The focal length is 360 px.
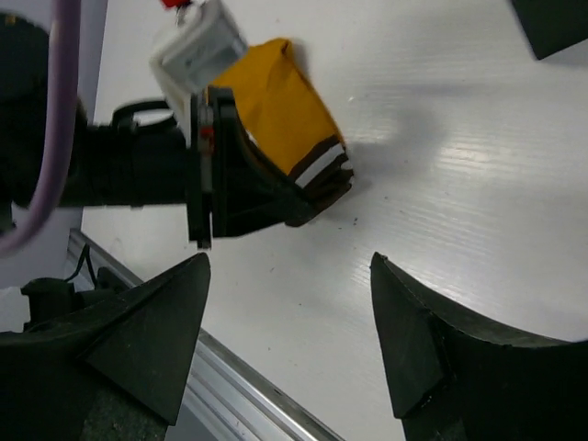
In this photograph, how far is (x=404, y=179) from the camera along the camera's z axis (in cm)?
27.2

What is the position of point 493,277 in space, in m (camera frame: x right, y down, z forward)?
(0.123, 0.037, 0.229)

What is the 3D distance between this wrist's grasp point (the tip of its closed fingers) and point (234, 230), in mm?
141

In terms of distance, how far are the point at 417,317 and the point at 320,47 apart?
0.304 metres

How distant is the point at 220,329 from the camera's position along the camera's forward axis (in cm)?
41.9

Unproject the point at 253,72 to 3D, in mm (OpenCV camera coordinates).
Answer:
(-51, -154, 379)

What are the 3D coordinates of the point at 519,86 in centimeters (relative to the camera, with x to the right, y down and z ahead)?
(13.6, -8.2, 22.3)

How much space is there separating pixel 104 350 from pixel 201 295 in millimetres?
67

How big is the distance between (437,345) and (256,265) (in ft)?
1.037

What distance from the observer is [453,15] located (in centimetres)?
25.1

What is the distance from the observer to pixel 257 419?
14.49 inches

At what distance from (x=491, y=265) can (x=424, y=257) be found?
4.5cm

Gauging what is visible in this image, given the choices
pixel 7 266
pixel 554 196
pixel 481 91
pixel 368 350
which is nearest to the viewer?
pixel 554 196

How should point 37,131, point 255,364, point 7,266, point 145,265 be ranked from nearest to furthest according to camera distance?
1. point 37,131
2. point 255,364
3. point 145,265
4. point 7,266

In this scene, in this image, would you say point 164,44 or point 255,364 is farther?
point 255,364

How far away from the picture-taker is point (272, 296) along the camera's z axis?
0.362m

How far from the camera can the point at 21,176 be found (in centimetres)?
18.1

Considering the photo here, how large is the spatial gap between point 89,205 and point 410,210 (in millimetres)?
220

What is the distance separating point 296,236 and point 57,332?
277 mm

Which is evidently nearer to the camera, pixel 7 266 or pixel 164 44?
pixel 164 44

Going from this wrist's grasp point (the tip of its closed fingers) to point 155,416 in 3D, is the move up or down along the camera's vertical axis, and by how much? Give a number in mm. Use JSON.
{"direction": "down", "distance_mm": 35}

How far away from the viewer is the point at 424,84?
0.263 meters

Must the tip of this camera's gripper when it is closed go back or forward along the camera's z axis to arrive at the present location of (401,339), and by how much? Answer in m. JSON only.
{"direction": "back", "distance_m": 0.049}

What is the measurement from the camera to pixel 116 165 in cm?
22.1

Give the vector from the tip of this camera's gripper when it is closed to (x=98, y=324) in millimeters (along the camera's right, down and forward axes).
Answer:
(-38, 4, -73)

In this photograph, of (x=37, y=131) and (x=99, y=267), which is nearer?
(x=37, y=131)

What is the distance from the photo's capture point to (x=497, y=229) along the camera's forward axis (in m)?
0.229
